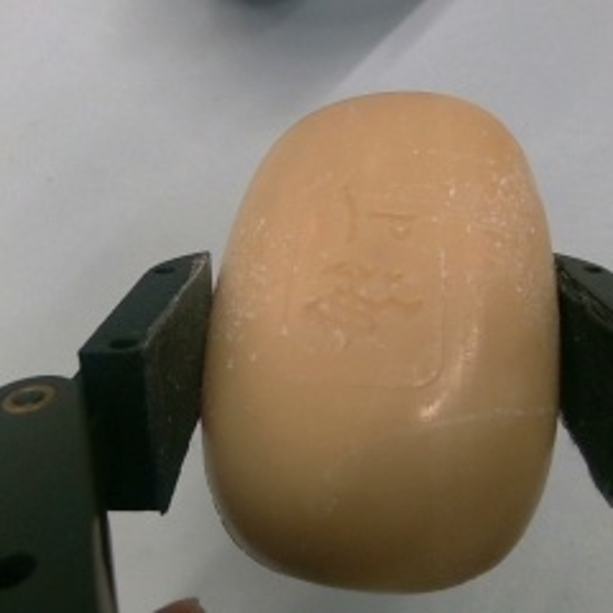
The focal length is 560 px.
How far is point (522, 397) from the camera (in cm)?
7.7
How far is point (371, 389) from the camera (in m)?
0.074
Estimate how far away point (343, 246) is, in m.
0.082
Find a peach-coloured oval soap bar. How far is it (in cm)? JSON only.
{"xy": [384, 353], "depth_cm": 7.5}
